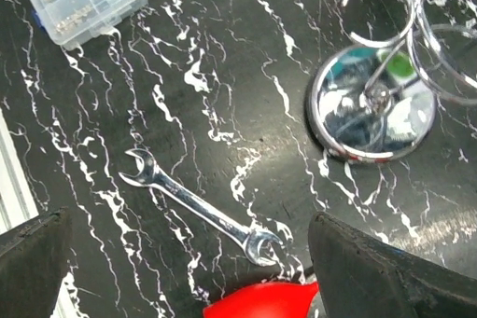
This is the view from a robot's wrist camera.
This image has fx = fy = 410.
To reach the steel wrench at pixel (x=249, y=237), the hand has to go right.
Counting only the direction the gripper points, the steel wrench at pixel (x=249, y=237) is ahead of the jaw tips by 16.7 centimeters.
